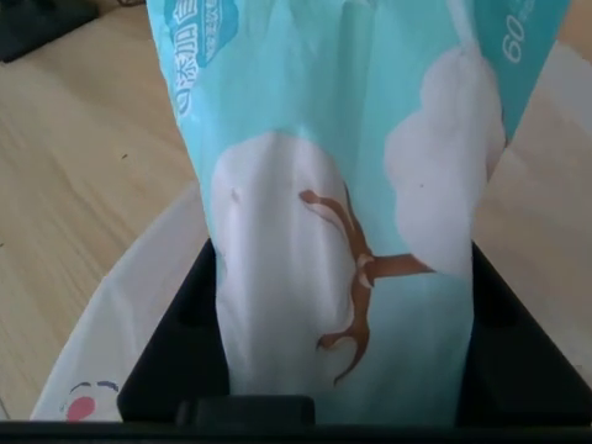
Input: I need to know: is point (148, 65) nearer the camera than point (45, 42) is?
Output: yes
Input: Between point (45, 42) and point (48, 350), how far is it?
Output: approximately 0.552m
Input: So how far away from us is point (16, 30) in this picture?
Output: approximately 0.655m
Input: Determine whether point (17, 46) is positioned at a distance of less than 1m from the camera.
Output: yes
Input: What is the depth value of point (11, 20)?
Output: approximately 0.687m
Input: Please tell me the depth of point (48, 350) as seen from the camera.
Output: approximately 0.267m
